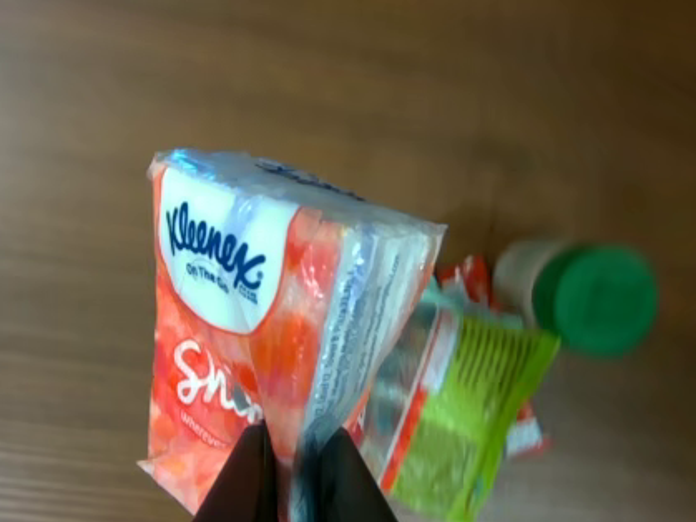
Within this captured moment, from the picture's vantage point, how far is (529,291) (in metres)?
0.35

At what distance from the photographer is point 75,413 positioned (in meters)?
0.35

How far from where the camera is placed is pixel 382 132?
1.242 ft

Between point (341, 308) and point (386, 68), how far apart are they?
32.9 cm

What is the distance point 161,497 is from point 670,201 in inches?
17.13

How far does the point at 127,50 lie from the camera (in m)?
0.34

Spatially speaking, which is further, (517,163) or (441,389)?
(517,163)

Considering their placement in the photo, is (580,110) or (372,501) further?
(580,110)

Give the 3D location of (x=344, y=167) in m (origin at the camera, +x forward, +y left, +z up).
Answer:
(0.375, 0.003, 0.065)

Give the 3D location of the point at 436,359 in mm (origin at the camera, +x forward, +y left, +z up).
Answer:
(336, -53, -60)

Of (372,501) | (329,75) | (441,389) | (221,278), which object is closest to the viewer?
(372,501)

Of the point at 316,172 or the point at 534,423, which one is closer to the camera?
the point at 316,172

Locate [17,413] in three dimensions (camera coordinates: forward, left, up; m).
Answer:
(0.346, 0.225, -0.104)

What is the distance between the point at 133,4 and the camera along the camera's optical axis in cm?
33.7

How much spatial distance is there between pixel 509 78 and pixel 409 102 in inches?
2.97

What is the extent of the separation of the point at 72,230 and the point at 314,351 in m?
0.32

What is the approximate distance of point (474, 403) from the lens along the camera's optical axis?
0.34 meters

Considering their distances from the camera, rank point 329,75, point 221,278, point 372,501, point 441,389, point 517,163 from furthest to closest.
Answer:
point 517,163, point 329,75, point 441,389, point 221,278, point 372,501

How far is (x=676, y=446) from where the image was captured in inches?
17.78

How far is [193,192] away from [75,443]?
336mm

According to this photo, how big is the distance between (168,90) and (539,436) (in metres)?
0.37

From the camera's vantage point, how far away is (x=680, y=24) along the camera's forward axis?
417 mm

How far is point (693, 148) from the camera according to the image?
42.9cm
